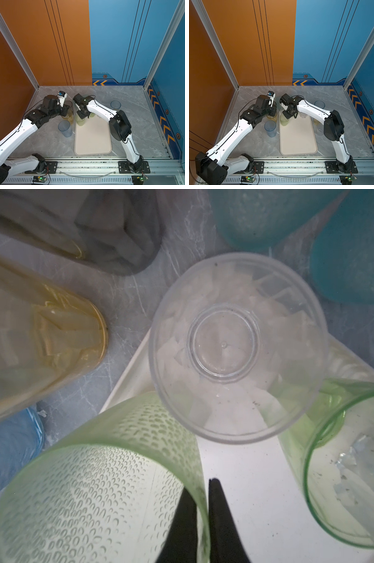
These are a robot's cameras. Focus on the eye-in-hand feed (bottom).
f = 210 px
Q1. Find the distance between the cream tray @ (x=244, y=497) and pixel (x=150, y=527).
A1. About 9.6 cm apart.

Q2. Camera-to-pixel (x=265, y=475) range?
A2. 17.8 cm or so.

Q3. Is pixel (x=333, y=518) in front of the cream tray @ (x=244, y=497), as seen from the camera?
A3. Yes

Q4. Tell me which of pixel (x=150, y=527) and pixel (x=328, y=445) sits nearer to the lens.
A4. Pixel (x=150, y=527).

